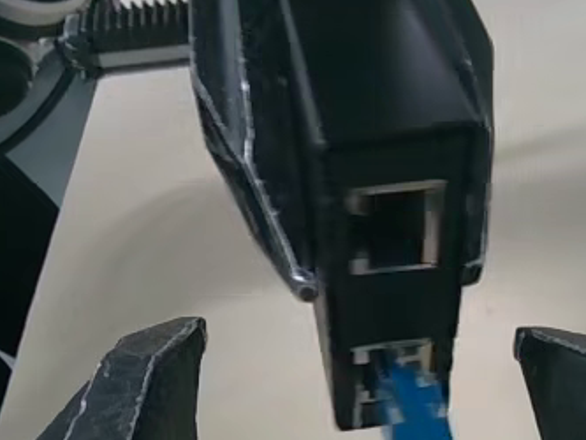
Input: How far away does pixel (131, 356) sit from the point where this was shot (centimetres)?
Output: 8.3
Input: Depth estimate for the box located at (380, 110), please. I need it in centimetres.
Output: 8.5
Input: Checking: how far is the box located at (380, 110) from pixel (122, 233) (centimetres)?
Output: 31.2
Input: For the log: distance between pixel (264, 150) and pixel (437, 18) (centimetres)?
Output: 3.3
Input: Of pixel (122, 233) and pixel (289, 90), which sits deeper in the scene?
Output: pixel (122, 233)
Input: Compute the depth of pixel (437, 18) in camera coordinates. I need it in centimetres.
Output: 10.3
